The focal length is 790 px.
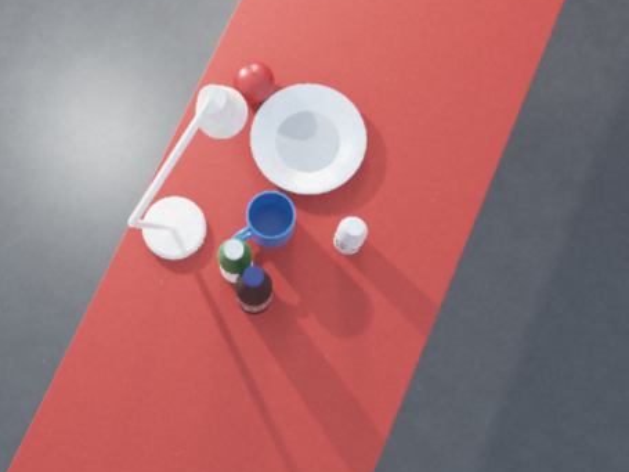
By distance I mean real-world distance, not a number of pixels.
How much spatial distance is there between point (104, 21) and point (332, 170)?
1119 millimetres

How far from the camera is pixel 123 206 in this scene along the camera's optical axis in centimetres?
210.7

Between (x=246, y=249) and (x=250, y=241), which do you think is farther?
(x=250, y=241)

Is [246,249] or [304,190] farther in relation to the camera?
[304,190]

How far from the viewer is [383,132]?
1.467m

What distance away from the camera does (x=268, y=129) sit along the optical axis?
4.735 ft

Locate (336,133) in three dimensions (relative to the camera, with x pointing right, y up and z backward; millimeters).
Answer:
(40, 187, -1456)

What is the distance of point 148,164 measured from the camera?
2.137 meters

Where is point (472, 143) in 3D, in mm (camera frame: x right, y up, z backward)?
(286, 169, -1473)

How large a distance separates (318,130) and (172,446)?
2.023 ft

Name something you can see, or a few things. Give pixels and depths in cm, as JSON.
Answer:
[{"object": "mug", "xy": [268, 220], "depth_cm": 141.2}, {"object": "bottle", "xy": [234, 258], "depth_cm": 122.2}, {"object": "plate", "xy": [308, 139], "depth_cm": 145.0}]

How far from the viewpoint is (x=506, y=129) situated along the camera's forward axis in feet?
4.866

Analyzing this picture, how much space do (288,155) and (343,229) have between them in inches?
7.90

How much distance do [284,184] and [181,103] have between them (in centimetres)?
87.7

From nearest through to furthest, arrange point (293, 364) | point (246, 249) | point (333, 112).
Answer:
point (246, 249), point (293, 364), point (333, 112)

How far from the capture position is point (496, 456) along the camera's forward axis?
6.670ft

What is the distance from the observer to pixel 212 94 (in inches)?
44.20

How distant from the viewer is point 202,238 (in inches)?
54.60
